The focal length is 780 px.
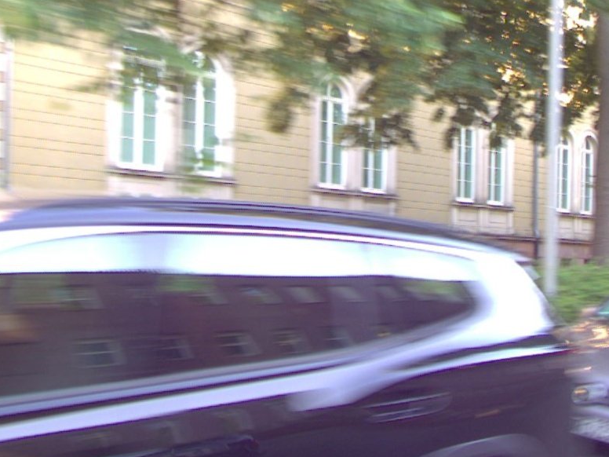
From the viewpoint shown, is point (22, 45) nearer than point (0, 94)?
Yes

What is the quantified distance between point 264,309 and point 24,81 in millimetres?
15769

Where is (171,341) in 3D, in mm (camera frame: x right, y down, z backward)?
(-605, 497, -3563)

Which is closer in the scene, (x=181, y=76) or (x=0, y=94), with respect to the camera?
(x=181, y=76)

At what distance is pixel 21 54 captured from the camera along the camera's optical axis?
4744 millimetres

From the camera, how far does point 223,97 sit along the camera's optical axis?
20.9 m

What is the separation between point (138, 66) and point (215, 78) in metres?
0.68

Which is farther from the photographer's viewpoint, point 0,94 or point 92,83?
point 0,94

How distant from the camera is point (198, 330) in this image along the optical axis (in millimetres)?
3822

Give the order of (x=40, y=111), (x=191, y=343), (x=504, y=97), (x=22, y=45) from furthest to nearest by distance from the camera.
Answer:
(x=40, y=111) → (x=504, y=97) → (x=22, y=45) → (x=191, y=343)

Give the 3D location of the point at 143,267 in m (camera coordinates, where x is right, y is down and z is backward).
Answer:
(-0.46, 0.11, -2.24)

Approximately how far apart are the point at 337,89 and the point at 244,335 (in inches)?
119

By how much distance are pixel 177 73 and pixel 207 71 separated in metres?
0.45

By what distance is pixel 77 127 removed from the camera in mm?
18310

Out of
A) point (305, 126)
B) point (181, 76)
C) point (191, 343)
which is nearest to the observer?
point (191, 343)

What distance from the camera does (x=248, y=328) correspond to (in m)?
3.63

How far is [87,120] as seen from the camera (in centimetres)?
1845

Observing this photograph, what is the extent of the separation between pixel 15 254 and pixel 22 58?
2972 millimetres

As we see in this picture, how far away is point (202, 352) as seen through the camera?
377 centimetres

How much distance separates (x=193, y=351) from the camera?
3816 mm

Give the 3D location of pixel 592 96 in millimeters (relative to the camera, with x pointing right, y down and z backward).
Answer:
(5011, -2205, -13427)

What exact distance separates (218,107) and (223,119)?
35cm

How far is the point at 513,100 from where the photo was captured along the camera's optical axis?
51.6ft
